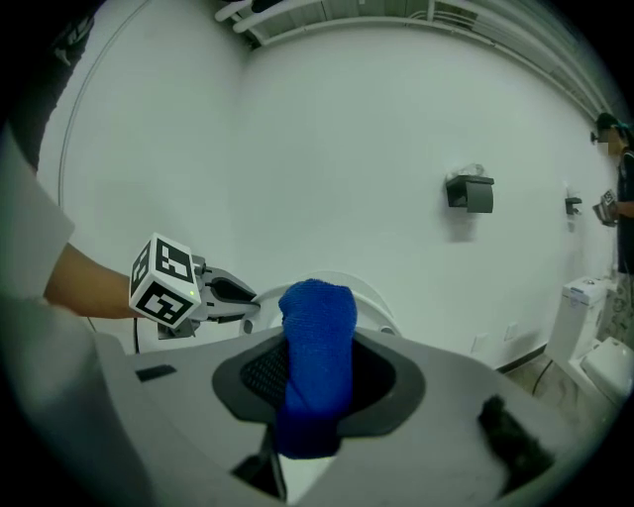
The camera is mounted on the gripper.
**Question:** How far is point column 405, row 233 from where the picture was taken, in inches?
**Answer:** 21.4 inches

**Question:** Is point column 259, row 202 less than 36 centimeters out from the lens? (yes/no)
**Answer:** no

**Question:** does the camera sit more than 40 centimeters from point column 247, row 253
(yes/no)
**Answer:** yes

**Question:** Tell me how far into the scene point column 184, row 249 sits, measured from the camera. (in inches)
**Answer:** 6.8 inches

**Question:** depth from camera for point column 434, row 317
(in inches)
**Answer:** 20.9 inches

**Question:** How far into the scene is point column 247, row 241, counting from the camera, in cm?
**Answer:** 72.5 centimeters

